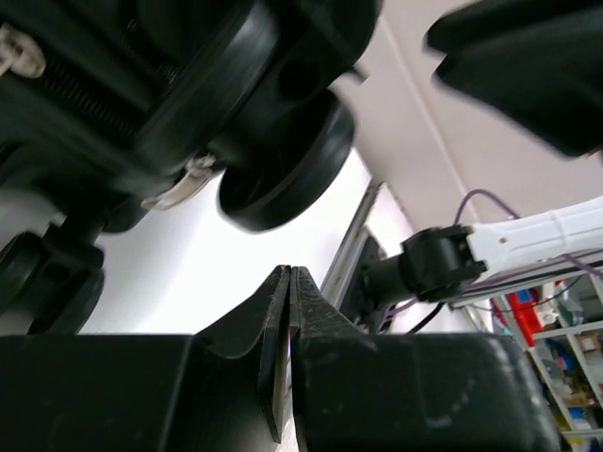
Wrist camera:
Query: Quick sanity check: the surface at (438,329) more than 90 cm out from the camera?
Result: no
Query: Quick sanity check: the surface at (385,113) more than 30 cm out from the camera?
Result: yes
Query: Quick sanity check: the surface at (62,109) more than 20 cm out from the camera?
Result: no
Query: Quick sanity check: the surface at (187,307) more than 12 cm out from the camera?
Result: yes
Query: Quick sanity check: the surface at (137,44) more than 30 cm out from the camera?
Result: no
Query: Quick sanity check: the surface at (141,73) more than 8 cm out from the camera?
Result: yes
